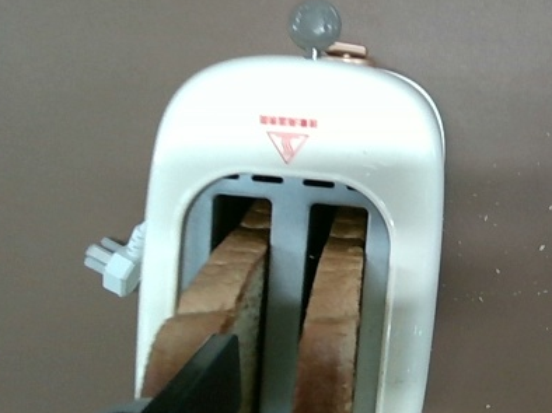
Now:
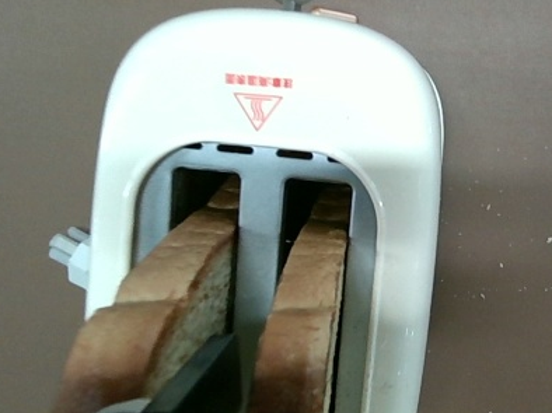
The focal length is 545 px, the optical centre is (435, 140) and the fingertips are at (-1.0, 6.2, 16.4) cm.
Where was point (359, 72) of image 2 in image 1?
[374, 112]
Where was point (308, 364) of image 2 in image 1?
[339, 363]
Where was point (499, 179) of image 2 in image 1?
[495, 193]
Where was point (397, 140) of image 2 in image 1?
[406, 170]
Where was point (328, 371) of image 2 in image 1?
[353, 369]
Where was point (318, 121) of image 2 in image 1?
[339, 155]
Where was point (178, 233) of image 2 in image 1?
[220, 252]
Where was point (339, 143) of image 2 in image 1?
[357, 174]
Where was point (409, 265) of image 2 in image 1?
[417, 279]
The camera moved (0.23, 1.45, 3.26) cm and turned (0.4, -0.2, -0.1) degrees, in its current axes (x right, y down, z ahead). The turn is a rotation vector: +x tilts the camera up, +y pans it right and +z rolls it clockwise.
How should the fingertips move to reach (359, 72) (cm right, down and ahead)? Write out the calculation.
Match in image 1: (374, 112)
Lens distortion: small
With the camera's turn undone = (374, 112) rotated by (-0.4, 0.2, 0.1) degrees = (376, 116)
Shift in y = 116 − 72 = 44 px
Pixels from centre = 116 − 140 = -24 px
Depth = (focal length × move down − pixels from centre × move ahead) / shift = (545 × 1.45 − (-24) × 3.26) / 44 = (790.25 − (-78.24)) / 44 = 868.49 / 44 = 19.7 cm
Right of the camera = (x − centre x) × depth / focal length = (359 − 435) × 19.7 / 545 = -2.7 cm
Down from the camera = (y − centre y) × depth / focal length = (72 − 140) × 19.7 / 545 = -2.5 cm
Offset = (right, down, depth) − fingertips = (-2.7, -2.5, 19.7) − (-1.0, 6.2, 16.4) = (-1.7, -8.7, 3.3) cm
Is that point where the fingertips would close? no
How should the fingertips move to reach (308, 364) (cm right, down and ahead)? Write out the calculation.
Match in image 1: (339, 363)
Lens distortion: small
With the camera's turn undone = (339, 363) rotated by (-0.4, 0.2, 0.1) degrees = (340, 367)
Shift in x = 340 − 308 = 32 px
Pixels from centre = 340 − 435 = -95 px
Depth = (focal length × move right − pixels from centre × move ahead) / shift = (545 × 0.23 − (-95) × 3.26) / 32 = (125.35 − (-309.7)) / 32 = 435.05 / 32 = 13.6 cm
Right of the camera = (x − centre x) × depth / focal length = (308 − 435) × 13.6 / 545 = -3.2 cm
Down from the camera = (y − centre y) × depth / focal length = (364 − 140) × 13.6 / 545 = 5.6 cm
Offset = (right, down, depth) − fingertips = (-3.2, 5.6, 13.6) − (-1.0, 6.2, 16.4) = (-2.2, -0.6, -2.8) cm
Is that point where the fingertips would close? maybe
